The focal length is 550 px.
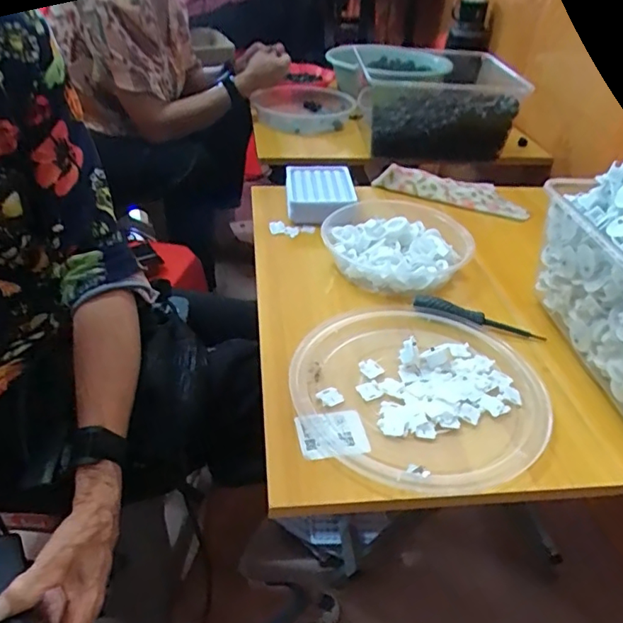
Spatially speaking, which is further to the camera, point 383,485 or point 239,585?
point 239,585

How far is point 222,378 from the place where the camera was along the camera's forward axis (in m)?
0.596

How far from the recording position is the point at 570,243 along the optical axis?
1.835ft

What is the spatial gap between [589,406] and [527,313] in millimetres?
181

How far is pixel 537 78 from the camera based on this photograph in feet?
3.904

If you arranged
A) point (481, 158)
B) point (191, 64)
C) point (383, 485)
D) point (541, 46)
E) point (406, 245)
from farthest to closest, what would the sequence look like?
1. point (191, 64)
2. point (541, 46)
3. point (481, 158)
4. point (406, 245)
5. point (383, 485)

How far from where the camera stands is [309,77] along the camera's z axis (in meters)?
1.525

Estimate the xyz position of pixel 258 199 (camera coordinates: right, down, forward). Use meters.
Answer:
(-0.089, -0.188, 0.922)

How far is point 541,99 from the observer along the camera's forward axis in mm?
1178

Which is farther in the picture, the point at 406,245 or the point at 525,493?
the point at 406,245

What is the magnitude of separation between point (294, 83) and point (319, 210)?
2.531 ft

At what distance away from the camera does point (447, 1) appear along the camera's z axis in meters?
1.713

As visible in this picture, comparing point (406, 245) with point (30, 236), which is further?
point (406, 245)

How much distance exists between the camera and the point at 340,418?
1.629 feet

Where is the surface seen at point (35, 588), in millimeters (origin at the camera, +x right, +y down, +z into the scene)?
(-200, 201, 395)

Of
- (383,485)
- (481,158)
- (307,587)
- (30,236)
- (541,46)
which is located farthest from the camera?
(541,46)

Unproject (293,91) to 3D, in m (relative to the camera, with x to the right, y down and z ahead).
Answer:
(-0.046, -0.566, 1.403)

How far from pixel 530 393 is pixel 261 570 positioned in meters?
0.583

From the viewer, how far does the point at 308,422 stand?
0.493 m

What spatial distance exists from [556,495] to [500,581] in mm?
528

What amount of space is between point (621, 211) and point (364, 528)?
2.111 feet

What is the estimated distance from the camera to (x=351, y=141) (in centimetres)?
127.1

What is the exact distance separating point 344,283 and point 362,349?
0.154 metres
